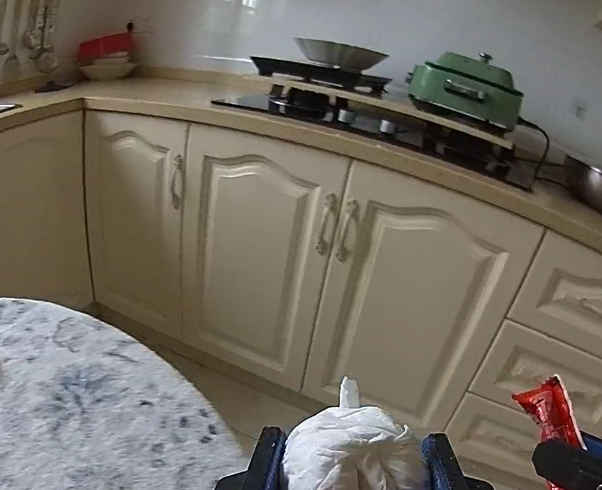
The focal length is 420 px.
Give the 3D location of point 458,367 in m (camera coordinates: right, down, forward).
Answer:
(0.355, 0.268, 0.898)

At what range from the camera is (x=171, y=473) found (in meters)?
0.238

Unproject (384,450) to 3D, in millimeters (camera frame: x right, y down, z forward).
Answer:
(20, 50, 97)

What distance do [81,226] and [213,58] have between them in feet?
2.465

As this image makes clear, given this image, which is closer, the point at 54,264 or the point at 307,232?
the point at 307,232

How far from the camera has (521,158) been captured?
42.48 inches

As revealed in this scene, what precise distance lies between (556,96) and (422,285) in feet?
2.507

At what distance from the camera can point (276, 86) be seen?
115.5cm

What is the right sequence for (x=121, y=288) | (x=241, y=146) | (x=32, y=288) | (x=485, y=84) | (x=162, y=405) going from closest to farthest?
(x=162, y=405)
(x=485, y=84)
(x=241, y=146)
(x=32, y=288)
(x=121, y=288)

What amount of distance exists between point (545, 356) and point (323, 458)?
2.928ft

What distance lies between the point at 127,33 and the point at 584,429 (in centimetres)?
200.3

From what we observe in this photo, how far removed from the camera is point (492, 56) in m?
1.116

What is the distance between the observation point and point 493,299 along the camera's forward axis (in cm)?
81.1

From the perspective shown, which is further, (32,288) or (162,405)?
(32,288)

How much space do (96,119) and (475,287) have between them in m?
1.043

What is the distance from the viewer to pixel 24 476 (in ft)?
0.688

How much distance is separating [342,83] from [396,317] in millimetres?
539

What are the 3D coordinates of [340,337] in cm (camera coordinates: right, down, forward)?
(9.3, 21.6, 99.9)

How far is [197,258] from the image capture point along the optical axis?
1090mm

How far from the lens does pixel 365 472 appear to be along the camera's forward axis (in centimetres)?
9.2

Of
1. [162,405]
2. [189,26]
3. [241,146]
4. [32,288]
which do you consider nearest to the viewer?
[162,405]

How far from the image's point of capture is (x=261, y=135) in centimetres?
89.4

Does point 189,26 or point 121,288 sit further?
point 189,26
